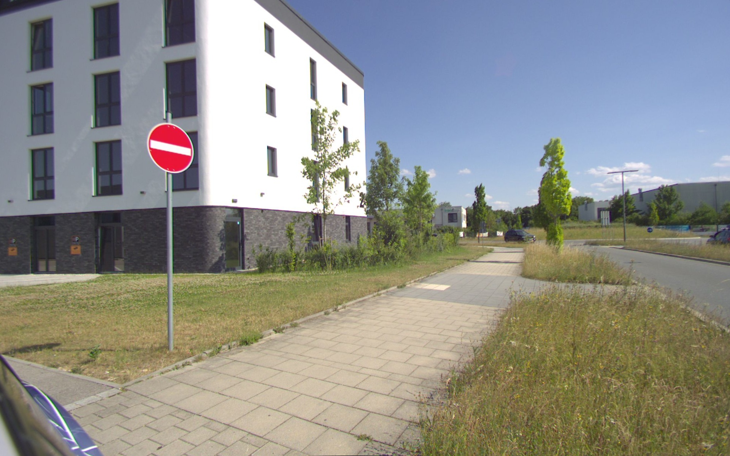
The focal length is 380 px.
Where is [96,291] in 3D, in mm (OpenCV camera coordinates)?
(-7568, 1807, 10903)

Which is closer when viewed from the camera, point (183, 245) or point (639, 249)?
point (183, 245)

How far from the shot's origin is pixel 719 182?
74197 millimetres

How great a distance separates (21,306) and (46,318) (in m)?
2.55

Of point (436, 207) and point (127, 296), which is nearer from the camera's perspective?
point (127, 296)

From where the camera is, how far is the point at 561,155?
18638mm

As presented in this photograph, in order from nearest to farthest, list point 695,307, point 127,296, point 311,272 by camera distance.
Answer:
1. point 695,307
2. point 127,296
3. point 311,272

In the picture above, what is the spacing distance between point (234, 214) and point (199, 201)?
3589 millimetres

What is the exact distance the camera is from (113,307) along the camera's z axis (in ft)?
26.6

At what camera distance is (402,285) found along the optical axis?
9.86 meters

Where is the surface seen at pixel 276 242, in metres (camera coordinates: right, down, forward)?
(-4.43, 0.81, 20.20)

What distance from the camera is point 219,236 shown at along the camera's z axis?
16599mm

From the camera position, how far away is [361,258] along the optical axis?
14922mm

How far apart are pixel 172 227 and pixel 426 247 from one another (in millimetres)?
14057

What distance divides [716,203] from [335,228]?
86.3m

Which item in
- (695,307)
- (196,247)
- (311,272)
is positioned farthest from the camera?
(196,247)

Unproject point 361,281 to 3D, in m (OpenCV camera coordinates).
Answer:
(0.06, 1.53, 10.83)

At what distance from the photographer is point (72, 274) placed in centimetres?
1825

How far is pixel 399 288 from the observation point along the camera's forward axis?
32.1 ft

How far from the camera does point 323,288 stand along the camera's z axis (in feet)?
30.9

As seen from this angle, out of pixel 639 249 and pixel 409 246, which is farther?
pixel 639 249

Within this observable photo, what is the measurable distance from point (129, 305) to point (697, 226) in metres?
87.5

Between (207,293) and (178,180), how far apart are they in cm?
976
